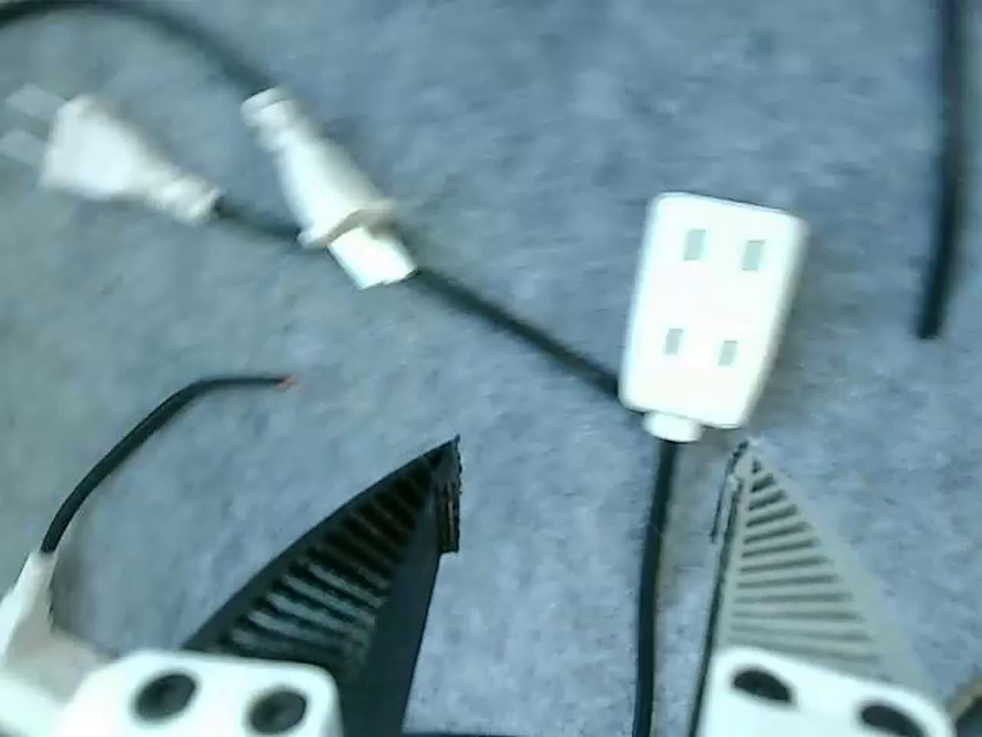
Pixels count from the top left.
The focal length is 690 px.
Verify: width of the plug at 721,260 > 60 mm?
No.
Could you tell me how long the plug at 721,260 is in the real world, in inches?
2.2
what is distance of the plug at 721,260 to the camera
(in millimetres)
148
